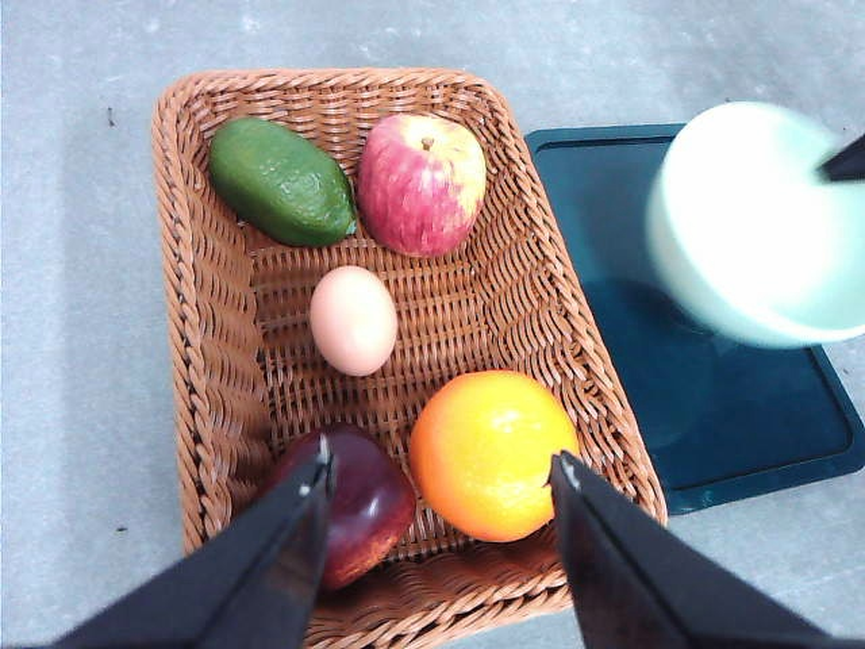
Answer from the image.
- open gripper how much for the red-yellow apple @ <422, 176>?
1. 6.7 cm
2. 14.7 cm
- 1. 6.7 cm
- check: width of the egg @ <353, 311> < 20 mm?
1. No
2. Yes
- 1. No
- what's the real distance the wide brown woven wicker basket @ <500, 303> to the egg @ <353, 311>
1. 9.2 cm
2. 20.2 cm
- 1. 9.2 cm
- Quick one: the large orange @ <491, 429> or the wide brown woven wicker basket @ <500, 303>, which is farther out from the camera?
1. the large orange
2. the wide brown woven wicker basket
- 2. the wide brown woven wicker basket
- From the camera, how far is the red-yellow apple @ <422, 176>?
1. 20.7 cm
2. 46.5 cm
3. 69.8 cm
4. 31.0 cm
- 4. 31.0 cm
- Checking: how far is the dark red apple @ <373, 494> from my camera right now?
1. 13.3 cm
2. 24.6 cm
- 2. 24.6 cm
